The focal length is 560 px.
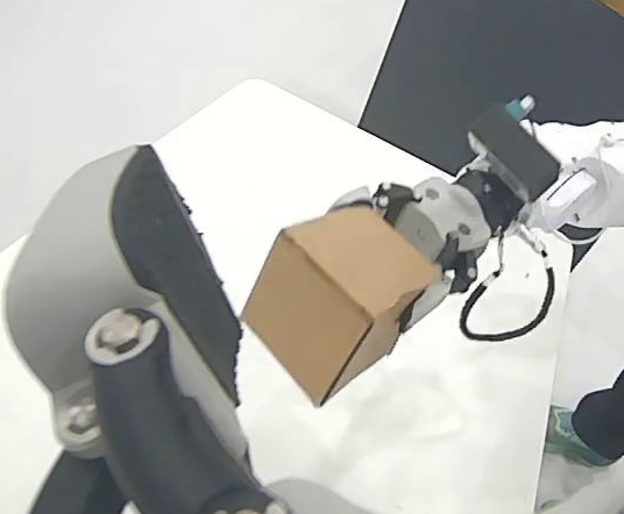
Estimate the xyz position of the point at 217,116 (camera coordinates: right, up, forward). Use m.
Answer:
(-0.136, 0.202, 0.837)

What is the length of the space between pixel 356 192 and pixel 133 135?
4.773 ft

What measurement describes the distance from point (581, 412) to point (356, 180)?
2.998ft

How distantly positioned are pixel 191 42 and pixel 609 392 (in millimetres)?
1775

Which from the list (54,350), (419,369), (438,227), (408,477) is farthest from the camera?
(419,369)

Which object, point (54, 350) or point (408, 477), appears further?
point (408, 477)

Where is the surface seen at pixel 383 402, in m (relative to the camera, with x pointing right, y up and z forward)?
(0.076, -0.154, 0.617)

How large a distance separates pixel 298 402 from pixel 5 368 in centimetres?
25.7

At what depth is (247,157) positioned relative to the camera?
31.44 inches

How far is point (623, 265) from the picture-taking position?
1.83 metres

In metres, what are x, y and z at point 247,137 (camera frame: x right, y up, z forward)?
(-0.092, 0.169, 0.823)

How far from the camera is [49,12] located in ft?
6.52

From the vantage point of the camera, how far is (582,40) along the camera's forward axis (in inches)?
41.75

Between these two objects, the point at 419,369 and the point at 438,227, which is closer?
the point at 438,227

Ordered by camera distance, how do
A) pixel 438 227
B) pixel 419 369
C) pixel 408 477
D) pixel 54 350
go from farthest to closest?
1. pixel 419 369
2. pixel 408 477
3. pixel 438 227
4. pixel 54 350

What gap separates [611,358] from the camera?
156.9 cm

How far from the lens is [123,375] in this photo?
3.17 inches

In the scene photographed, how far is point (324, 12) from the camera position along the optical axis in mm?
2446

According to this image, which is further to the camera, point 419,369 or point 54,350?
point 419,369

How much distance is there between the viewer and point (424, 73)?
1.31 m

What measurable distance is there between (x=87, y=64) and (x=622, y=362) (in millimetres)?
1880

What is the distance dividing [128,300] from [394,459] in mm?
541

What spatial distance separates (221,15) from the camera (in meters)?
2.23
